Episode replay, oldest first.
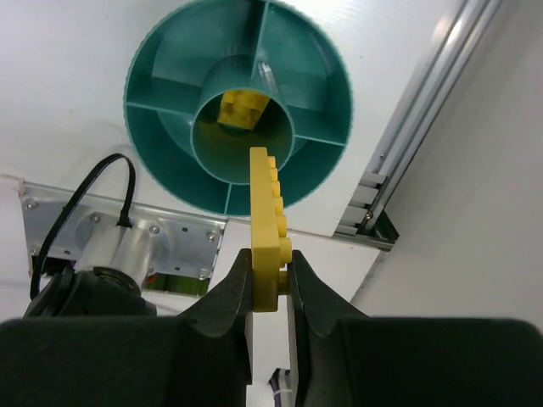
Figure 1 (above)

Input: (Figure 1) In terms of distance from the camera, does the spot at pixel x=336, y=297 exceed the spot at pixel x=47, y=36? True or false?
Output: False
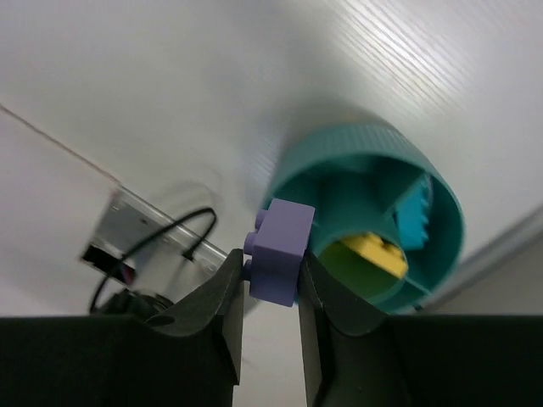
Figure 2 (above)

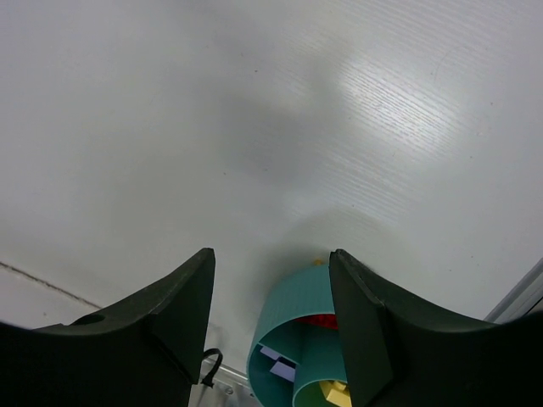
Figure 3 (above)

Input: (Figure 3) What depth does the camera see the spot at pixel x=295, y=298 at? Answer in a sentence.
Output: The distance between the camera and the spot at pixel x=295, y=298 comes out to 289 millimeters.
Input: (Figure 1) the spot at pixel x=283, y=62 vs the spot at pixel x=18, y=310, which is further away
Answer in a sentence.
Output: Of the pair the spot at pixel x=283, y=62 and the spot at pixel x=18, y=310, the one farther out is the spot at pixel x=18, y=310.
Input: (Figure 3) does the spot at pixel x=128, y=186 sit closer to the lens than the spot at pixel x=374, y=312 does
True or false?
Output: False
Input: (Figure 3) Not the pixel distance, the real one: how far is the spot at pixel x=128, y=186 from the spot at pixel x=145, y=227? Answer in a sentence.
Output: The distance from the spot at pixel x=128, y=186 to the spot at pixel x=145, y=227 is 48 millimeters.
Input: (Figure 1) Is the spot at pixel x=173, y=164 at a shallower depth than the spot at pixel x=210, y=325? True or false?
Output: False
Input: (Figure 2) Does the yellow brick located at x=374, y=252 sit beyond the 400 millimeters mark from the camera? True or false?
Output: False
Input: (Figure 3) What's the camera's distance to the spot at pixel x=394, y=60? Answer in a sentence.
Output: The spot at pixel x=394, y=60 lies at roughly 273 millimeters from the camera.
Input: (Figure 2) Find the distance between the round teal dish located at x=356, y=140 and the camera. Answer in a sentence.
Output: The photo places the round teal dish located at x=356, y=140 at a depth of 223 millimeters.
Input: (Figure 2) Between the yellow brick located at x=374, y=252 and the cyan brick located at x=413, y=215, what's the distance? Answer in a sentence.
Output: The vector from the yellow brick located at x=374, y=252 to the cyan brick located at x=413, y=215 has a length of 83 millimeters.
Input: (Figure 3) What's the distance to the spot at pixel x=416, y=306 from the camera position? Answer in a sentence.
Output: Along the camera's viewing axis, the spot at pixel x=416, y=306 is 82 millimeters out.
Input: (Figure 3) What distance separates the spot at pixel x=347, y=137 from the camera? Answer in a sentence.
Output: From the lens, the spot at pixel x=347, y=137 is about 301 millimeters away.
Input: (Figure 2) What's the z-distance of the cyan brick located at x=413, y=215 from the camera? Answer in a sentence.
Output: The estimated depth of the cyan brick located at x=413, y=215 from the camera is 263 millimeters.
